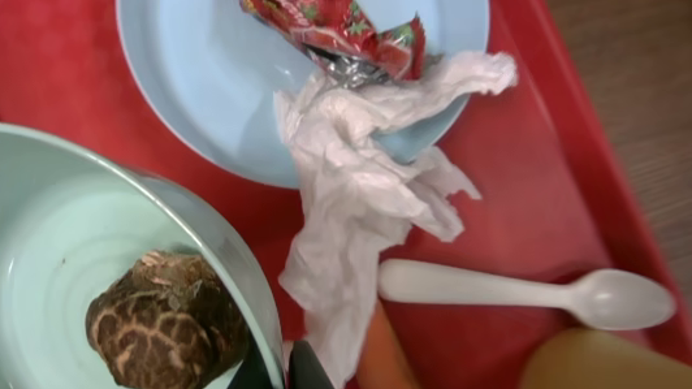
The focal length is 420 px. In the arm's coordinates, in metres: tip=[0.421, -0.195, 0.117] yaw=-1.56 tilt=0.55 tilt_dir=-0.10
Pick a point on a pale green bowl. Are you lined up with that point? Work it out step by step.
Pale green bowl: pixel (14, 221)
Spot straight below the gripper: (267, 298)
Gap right in the image ≈ -0.076 m
Gap up in the image ≈ 0.033 m
Image right, in the arm's axes = (cos(yaw), sin(yaw)) = (cos(-1.56), sin(-1.56)) = (0.011, -1.000)
Image up, in the arm's axes = (-sin(yaw), cos(yaw)) = (1.000, 0.011)
Move = gap right × image right + gap up × image up = -0.076 × (0.011, -1.000) + 0.033 × (1.000, 0.011) = (0.032, 0.076) m
Goal = tip + move = (0.421, -0.195) + (0.032, 0.076) = (0.453, -0.119) m
Length of the move = √(0.032² + 0.076²) = 0.082 m
Lined up (within 0.02 m)? 0.082 ≥ 0.02, so no
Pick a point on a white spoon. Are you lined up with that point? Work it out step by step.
White spoon: pixel (615, 301)
Spot straight below the gripper: (267, 298)
Gap right in the image ≈ 0.185 m
Gap up in the image ≈ -0.001 m
Image right, in the arm's axes = (cos(yaw), sin(yaw)) = (cos(-1.56), sin(-1.56)) = (0.011, -1.000)
Image up, in the arm's axes = (-sin(yaw), cos(yaw)) = (1.000, 0.011)
Move = gap right × image right + gap up × image up = 0.185 × (0.011, -1.000) + (-0.001) × (1.000, 0.011) = (0.001, -0.185) m
Goal = tip + move = (0.421, -0.195) + (0.001, -0.185) = (0.422, -0.380) m
Length of the move = √(0.001² + (-0.185)²) = 0.185 m
Lined up (within 0.02 m)? 0.185 ≥ 0.02, so no
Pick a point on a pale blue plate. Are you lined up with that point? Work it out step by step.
Pale blue plate: pixel (211, 61)
Spot straight below the gripper: (267, 298)
Gap right in the image ≈ -0.031 m
Gap up in the image ≈ 0.120 m
Image right, in the arm's axes = (cos(yaw), sin(yaw)) = (cos(-1.56), sin(-1.56)) = (0.011, -1.000)
Image up, in the arm's axes = (-sin(yaw), cos(yaw)) = (1.000, 0.011)
Move = gap right × image right + gap up × image up = -0.031 × (0.011, -1.000) + 0.120 × (1.000, 0.011) = (0.120, 0.032) m
Goal = tip + move = (0.421, -0.195) + (0.120, 0.032) = (0.541, -0.163) m
Length of the move = √(0.120² + 0.032²) = 0.124 m
Lined up (within 0.02 m)? 0.124 ≥ 0.02, so no
